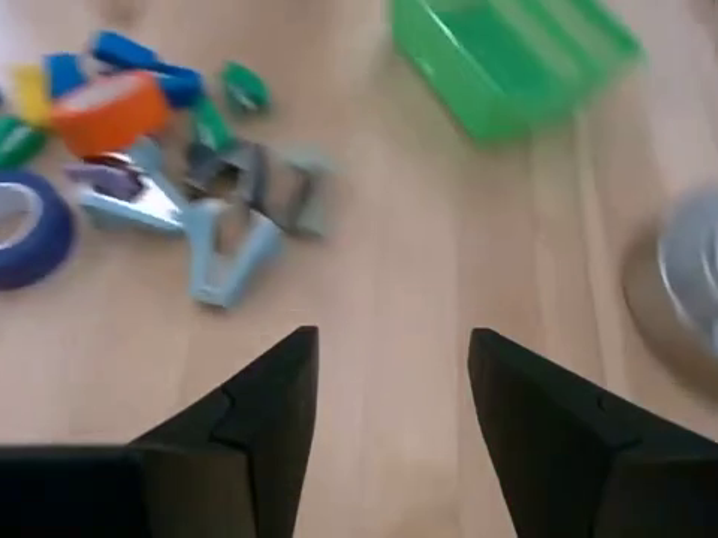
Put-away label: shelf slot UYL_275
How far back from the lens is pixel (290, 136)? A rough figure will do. 315mm
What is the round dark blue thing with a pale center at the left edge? It looks like a roll of blue tape.
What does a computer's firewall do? Filters network traffic
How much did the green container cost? Can't tell from the photo
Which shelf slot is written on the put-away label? The label gives shelf slot UYL_275.
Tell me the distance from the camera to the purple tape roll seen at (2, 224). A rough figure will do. 261mm
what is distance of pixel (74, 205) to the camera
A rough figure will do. 277mm
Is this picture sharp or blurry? Rather blurry
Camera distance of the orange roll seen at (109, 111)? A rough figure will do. 256mm
